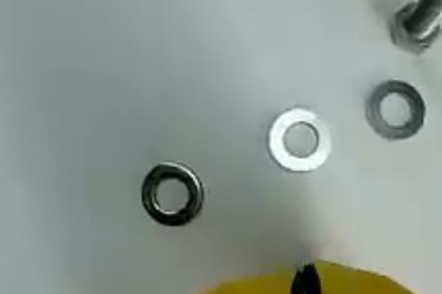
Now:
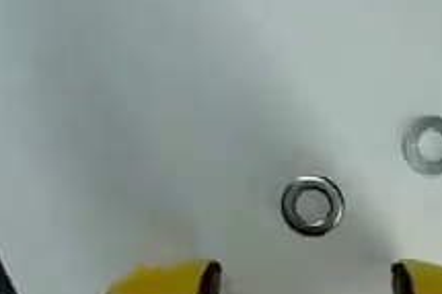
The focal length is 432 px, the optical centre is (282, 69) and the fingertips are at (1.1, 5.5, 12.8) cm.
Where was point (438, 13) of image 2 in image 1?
[319, 6]
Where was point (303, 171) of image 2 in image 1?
[163, 159]
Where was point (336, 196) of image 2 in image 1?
[196, 185]
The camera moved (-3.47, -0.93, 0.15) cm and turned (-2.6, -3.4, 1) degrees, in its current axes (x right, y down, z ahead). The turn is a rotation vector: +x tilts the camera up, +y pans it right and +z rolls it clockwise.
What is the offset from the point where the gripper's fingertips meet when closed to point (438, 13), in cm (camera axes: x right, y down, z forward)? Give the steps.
In image 1: (319, 6)
Lens distortion: too large to triangulate
Estimated depth ≈ 14.8 cm
Right of the camera ≈ 5.6 cm
Down from the camera ≈ -2.0 cm
Offset = (right, down, depth) − fingertips = (5.6, -2.0, 14.8) − (1.1, 5.5, 12.8) = (4.5, -7.5, 2.0) cm
Is that point where the fingertips would close? no
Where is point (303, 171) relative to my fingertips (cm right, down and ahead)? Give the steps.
In image 1: (163, 159)
Lens distortion: small
With the camera's turn undone = (163, 159) rotated by (2.6, 3.4, -1) degrees = (192, 139)
Shift in x = 192 − 303 = -111 px
Pixels from centre = 192 − 282 = -90 px
Depth = (focal length × move right − pixels from centre × move ahead) ÷ shift = (432 × (-3.47) − (-90) × 0.15) ÷ (-111) = (-1499.04 − (-13.5)) ÷ (-111) = -1485.54 ÷ (-111) = 13.4 cm
Right of the camera = (x − centre x) × depth ÷ focal length = (303 − 282) × 13.4 ÷ 432 = 0.7 cm
Down from the camera = (y − centre y) × depth ÷ focal length = (171 − 69) × 13.4 ÷ 432 = 3.2 cm
Offset = (right, down, depth) − fingertips = (0.7, 3.2, 13.4) − (1.1, 5.5, 12.8) = (-0.4, -2.3, 0.6) cm
Is that point where the fingertips would close? no
